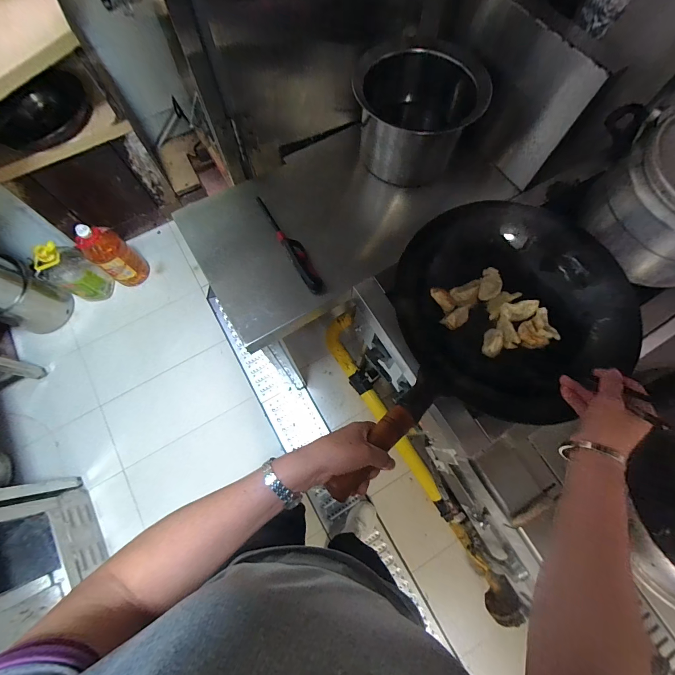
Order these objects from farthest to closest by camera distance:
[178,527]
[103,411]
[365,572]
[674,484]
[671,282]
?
[103,411], [671,282], [674,484], [365,572], [178,527]

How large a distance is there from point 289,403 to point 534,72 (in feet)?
4.12

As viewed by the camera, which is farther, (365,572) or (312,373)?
(312,373)

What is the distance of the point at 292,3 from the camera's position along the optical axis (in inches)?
24.48

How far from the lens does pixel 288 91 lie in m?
0.70

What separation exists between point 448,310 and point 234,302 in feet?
1.43

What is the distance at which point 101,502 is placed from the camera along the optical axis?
1.24 meters

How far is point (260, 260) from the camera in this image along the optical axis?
26.98 inches

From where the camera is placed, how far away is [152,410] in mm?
1341

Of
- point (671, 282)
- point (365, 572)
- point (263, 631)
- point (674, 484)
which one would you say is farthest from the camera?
point (671, 282)

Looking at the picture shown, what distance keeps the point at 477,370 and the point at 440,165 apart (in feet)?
1.63

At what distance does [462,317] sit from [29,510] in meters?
1.40

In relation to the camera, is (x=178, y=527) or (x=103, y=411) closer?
(x=178, y=527)

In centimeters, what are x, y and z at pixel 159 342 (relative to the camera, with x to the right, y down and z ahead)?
(-79.7, 2.2, 144.2)

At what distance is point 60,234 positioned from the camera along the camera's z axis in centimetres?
137.5

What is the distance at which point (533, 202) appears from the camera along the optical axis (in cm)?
76.0

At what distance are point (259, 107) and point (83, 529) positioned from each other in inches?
57.72

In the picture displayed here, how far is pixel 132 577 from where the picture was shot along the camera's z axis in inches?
11.15

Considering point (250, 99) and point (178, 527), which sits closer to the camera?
point (178, 527)

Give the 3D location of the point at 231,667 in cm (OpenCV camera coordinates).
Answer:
(-5.9, 18.4, 18.0)

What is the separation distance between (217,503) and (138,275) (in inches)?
57.31

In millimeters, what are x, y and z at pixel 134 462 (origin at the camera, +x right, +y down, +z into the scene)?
(-803, 497, 1274)

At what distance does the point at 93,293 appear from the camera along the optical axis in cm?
140.7
